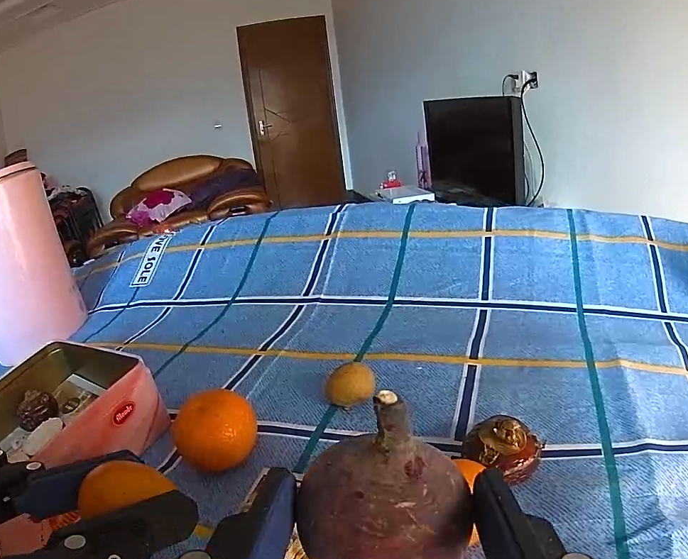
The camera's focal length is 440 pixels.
pixel 167,98 z distance from camera (inches):
147.7
distance from camera to pixel 658,308 (inches):
11.3
pixel 93,231 z distance from camera (inches):
140.4
pixel 610,121 depth from viewpoint (inches):
44.8
